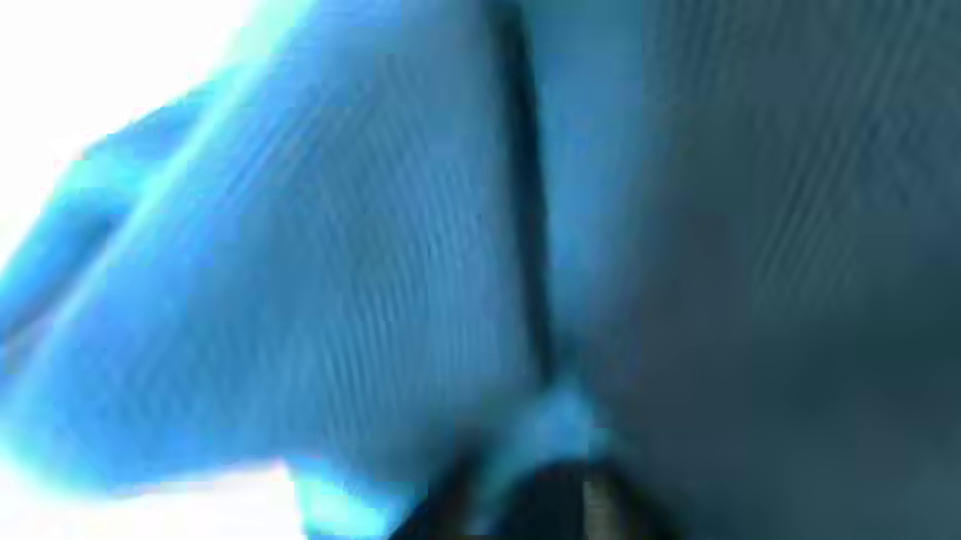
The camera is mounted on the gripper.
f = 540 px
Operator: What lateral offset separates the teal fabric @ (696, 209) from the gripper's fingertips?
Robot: right 3.1 cm
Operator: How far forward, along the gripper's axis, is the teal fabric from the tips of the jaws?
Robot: 2.7 cm
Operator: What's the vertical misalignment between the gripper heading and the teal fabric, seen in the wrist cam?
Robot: up 4.4 cm
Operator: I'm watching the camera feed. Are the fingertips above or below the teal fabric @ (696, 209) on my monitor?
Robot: below
